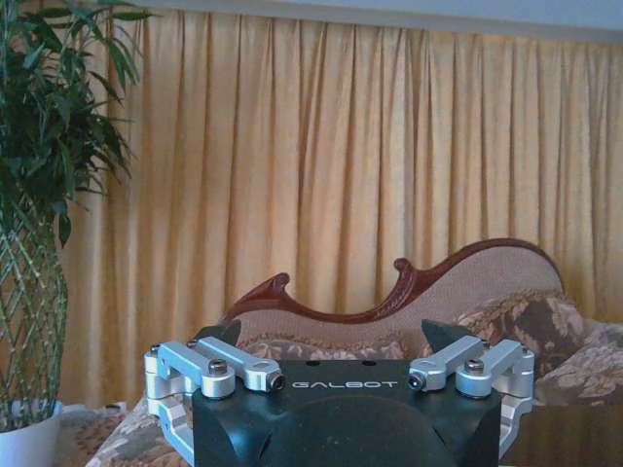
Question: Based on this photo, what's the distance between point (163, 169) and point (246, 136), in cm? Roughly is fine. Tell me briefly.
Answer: The real-world distance between point (163, 169) and point (246, 136) is approximately 52 cm.

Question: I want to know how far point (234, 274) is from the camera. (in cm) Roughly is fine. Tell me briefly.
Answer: The camera is separated from point (234, 274) by 225 cm.

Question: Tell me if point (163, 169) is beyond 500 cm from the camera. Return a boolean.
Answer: false

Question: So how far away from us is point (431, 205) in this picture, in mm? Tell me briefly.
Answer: Relative to the camera, point (431, 205) sits at a depth of 2372 mm.

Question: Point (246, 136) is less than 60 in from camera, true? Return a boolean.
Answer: false

